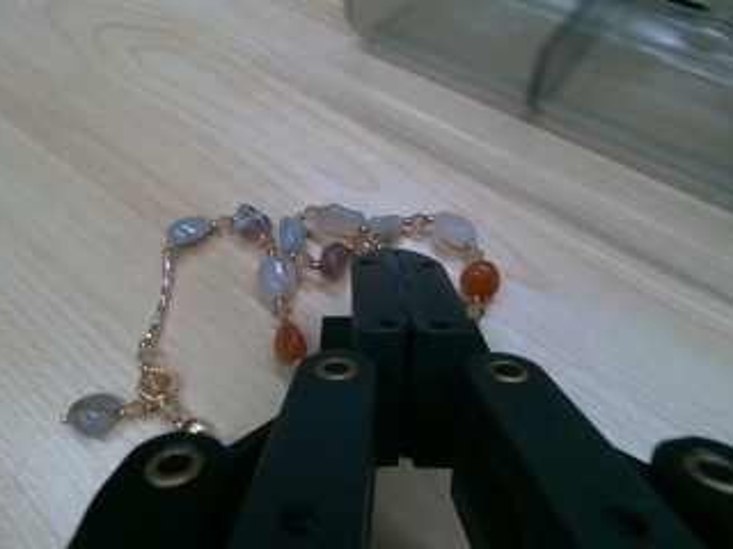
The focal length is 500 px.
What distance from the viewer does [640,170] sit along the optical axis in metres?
0.131

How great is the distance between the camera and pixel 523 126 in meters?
0.141

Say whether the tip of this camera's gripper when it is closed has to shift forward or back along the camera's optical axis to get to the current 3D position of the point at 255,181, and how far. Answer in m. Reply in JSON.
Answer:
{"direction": "forward", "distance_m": 0.022}

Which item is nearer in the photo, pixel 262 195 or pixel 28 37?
pixel 262 195

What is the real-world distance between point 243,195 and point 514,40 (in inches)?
3.92

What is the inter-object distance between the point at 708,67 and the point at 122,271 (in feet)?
0.573

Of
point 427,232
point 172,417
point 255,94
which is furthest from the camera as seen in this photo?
point 255,94

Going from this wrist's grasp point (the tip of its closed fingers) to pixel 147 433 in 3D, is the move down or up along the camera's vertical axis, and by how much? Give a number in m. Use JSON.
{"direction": "down", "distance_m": 0.027}

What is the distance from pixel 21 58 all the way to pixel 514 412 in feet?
0.642

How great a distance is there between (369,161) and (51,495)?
4.17 inches

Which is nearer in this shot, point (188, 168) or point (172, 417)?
point (172, 417)

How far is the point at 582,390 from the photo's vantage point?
4.07 inches

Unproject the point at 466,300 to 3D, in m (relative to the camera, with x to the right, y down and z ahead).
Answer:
(0.023, 0.006, 0.114)

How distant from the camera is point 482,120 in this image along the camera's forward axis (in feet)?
0.469

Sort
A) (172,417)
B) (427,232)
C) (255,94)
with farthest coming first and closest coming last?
(255,94), (427,232), (172,417)

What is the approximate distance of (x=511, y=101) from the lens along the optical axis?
146 millimetres

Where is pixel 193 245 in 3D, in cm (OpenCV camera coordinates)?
(-4.4, -0.7, 12.5)

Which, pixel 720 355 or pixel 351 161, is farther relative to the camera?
pixel 351 161

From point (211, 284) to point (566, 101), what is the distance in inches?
4.39

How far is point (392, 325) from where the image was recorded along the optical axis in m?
0.077

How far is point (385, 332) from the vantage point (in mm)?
75

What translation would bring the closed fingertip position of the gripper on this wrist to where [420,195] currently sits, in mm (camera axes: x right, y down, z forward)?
(8, -27, 18)

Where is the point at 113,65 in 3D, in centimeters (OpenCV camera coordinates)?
(-8.4, -7.0, 16.2)

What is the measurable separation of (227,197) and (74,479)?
0.074 m

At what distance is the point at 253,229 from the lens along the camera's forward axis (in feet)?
0.413

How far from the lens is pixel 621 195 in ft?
0.419

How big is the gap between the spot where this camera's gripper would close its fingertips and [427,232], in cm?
2.3
